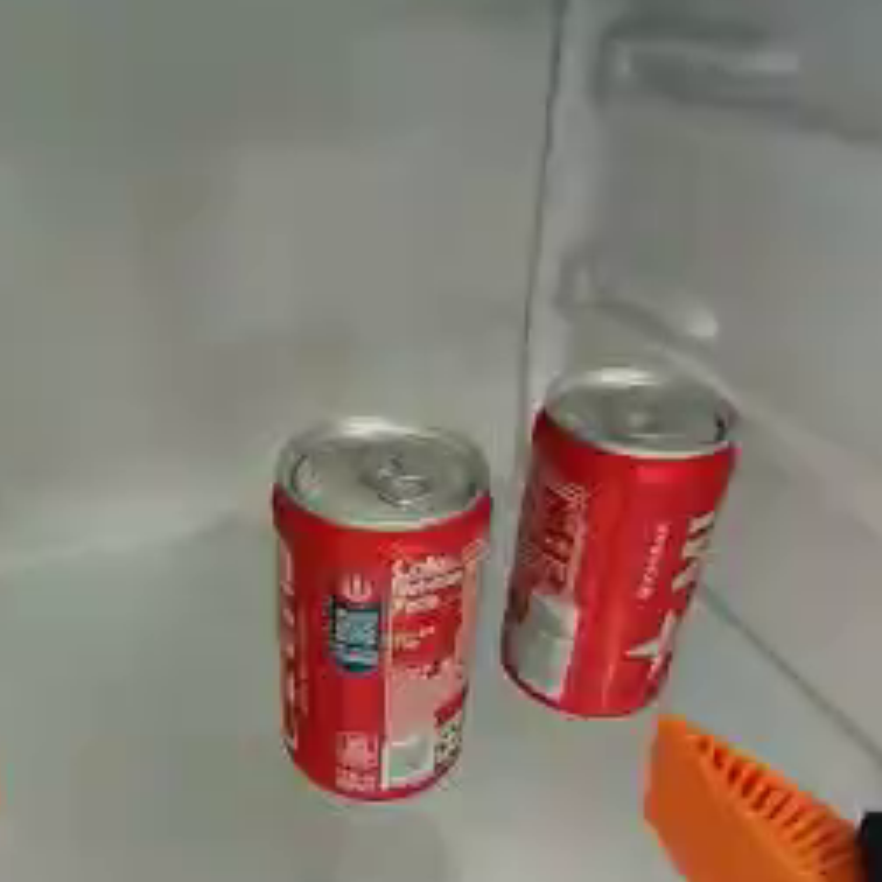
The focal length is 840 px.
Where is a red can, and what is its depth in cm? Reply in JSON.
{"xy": [631, 456], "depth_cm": 22.4}
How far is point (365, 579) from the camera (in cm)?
20.3
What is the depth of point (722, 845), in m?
0.15
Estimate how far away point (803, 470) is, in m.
0.27
